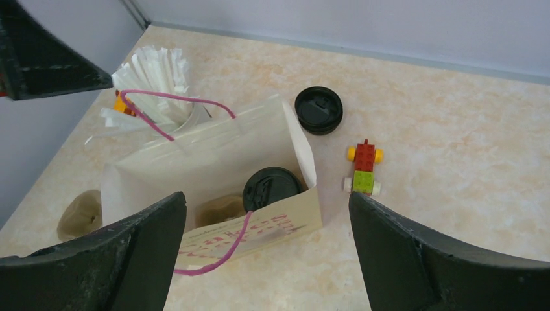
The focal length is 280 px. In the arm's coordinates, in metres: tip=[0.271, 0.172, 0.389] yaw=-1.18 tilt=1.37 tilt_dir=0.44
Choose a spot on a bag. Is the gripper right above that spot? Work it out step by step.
Bag: pixel (214, 152)
Spot straight below the gripper: (313, 273)
Gap right in the picture ≈ -0.105 m
Gap up in the picture ≈ 0.123 m
Picture right, in the arm's axes = (cos(yaw), sin(yaw)) = (cos(-1.18), sin(-1.18)) = (0.381, -0.925)
Picture up, in the arm's axes = (-sin(yaw), cos(yaw)) = (0.925, 0.381)
Move = gap right × picture right + gap up × picture up = -0.105 × (0.381, -0.925) + 0.123 × (0.925, 0.381) = (0.074, 0.144) m
Target = tip + move = (0.271, 0.172) + (0.074, 0.144) = (0.345, 0.316) m
Length of the move = √(0.074² + 0.144²) = 0.162 m
Lined up (within 0.02 m)? 0.162 ≥ 0.02, so no
